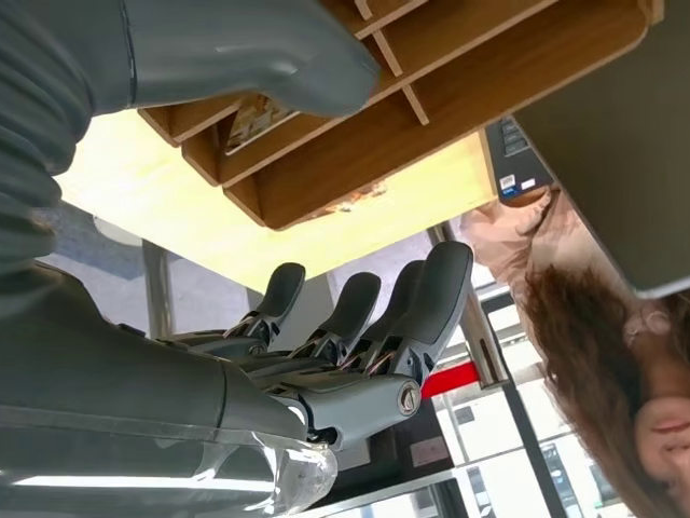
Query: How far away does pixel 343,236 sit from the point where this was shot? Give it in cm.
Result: It's 54.8cm away.
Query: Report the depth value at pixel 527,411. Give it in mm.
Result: Roughly 2951mm from the viewpoint.
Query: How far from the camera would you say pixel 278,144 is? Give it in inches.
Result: Roughly 8.3in from the viewpoint.
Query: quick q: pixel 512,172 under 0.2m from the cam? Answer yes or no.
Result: No.
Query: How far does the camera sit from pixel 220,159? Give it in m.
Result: Close to 0.227m.
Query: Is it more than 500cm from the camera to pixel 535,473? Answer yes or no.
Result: No.
